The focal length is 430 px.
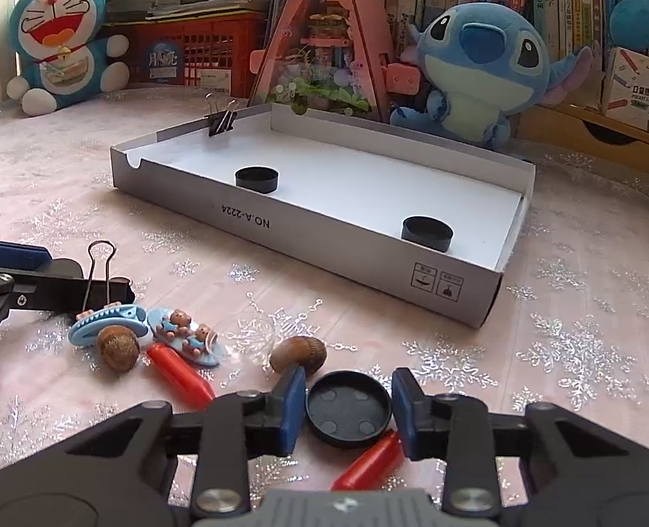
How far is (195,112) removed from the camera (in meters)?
0.543

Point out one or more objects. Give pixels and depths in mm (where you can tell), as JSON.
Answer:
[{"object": "small binder clip", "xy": [222, 118], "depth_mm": 416}, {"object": "black cap", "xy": [348, 408], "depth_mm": 151}, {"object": "red capsule", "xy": [369, 461], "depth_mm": 143}, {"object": "brown acorn", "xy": [299, 353]}]

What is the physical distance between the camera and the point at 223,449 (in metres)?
0.071

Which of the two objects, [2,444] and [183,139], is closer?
[2,444]

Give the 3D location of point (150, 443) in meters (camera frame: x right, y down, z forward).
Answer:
(-0.032, 0.033, 0.071)

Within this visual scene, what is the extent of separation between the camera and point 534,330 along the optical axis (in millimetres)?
222

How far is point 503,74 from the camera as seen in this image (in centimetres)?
38.8

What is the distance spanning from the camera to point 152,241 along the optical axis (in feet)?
0.883

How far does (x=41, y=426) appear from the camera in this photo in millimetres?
143

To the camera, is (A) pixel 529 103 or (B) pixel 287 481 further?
(A) pixel 529 103

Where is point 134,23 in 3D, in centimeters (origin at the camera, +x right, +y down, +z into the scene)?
(-33.1, -41.1, 61.4)

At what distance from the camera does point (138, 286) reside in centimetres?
23.0

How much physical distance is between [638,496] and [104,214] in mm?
336

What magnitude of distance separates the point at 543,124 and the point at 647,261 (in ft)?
0.811

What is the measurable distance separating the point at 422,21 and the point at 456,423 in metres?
0.603

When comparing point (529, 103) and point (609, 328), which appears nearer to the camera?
point (609, 328)

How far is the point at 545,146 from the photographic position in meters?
0.476

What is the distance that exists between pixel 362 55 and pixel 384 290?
0.326 metres
